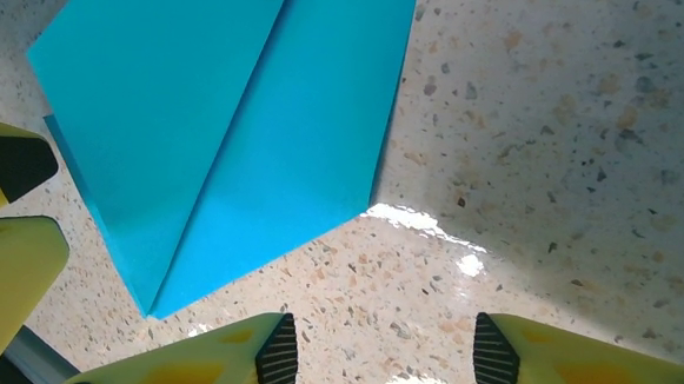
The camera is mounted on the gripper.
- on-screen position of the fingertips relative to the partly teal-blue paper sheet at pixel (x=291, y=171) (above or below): Below.
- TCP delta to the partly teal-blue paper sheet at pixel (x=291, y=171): Left: 27 mm; up: 11 mm; forward: 51 mm.
